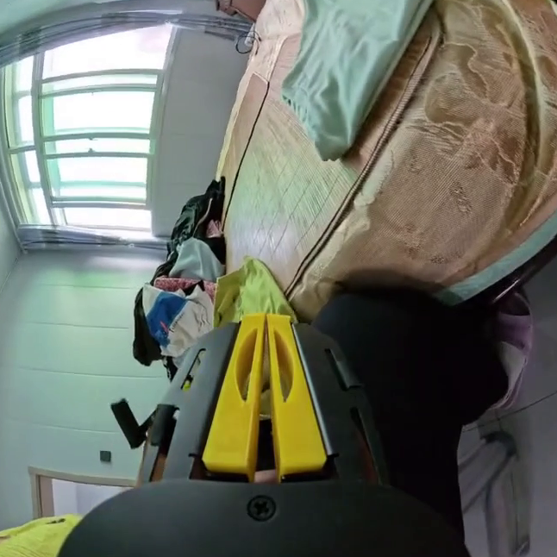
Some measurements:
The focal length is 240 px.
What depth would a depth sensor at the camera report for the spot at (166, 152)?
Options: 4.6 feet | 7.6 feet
7.6 feet
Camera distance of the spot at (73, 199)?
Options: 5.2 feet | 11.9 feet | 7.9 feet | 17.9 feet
7.9 feet
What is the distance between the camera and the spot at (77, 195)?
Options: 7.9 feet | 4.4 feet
7.9 feet
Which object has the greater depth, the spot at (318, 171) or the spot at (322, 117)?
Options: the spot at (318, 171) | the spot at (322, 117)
the spot at (318, 171)
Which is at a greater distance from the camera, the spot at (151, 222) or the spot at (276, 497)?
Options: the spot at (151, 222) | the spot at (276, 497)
the spot at (151, 222)
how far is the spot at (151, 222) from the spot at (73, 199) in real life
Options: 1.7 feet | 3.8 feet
3.8 feet
